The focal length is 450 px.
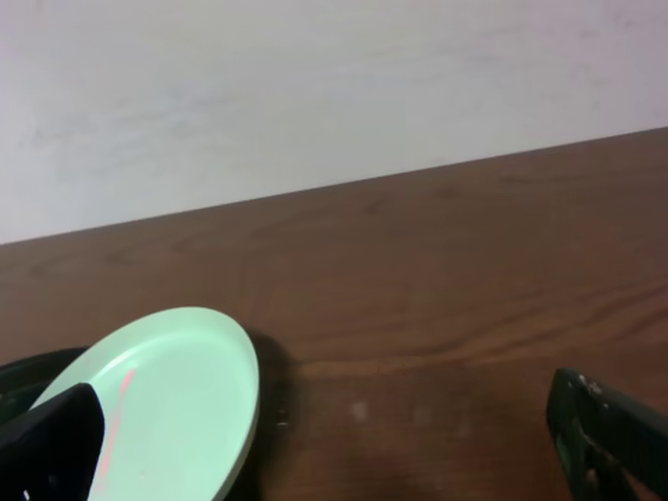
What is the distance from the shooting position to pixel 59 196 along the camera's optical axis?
24.68 inches

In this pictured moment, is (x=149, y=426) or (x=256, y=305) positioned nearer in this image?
(x=149, y=426)

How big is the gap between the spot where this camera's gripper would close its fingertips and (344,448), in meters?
0.204

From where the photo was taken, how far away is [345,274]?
17.25 inches

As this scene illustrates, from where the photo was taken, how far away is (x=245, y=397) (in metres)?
0.285

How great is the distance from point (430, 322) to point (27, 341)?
394mm

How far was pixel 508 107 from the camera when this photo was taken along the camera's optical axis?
1.880ft

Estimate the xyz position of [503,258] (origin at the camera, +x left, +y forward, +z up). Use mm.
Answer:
(-153, 418, -7)

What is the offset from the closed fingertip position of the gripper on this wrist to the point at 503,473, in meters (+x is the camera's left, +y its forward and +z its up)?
(-0.097, 0.155, -0.087)

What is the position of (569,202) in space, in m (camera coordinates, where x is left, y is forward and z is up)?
(-0.243, 0.476, 0.050)

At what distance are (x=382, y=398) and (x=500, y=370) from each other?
0.082 meters

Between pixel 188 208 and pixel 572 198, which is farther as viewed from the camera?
pixel 188 208

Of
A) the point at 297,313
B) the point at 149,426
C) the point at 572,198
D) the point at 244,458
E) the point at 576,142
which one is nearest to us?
the point at 244,458

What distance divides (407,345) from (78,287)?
0.393 metres

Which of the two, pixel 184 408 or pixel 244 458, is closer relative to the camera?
pixel 244 458

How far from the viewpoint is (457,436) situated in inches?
10.78

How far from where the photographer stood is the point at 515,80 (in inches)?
21.87

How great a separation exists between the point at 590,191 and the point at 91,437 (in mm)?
522

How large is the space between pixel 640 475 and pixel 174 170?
2.025 ft

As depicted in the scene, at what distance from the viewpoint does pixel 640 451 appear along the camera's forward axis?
7.1 cm

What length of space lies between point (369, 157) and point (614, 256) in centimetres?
31.4

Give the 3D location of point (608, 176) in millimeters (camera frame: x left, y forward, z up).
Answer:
(-303, 509, 82)

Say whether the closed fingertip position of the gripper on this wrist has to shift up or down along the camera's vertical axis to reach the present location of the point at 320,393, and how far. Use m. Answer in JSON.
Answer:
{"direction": "down", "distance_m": 0.066}

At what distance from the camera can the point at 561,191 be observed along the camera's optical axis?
0.499m

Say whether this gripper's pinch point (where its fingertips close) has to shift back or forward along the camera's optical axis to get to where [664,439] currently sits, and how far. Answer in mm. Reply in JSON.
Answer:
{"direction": "back", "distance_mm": 26}

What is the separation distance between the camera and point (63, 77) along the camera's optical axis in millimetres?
542

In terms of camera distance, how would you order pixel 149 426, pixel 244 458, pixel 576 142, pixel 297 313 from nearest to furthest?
pixel 244 458 → pixel 149 426 → pixel 297 313 → pixel 576 142
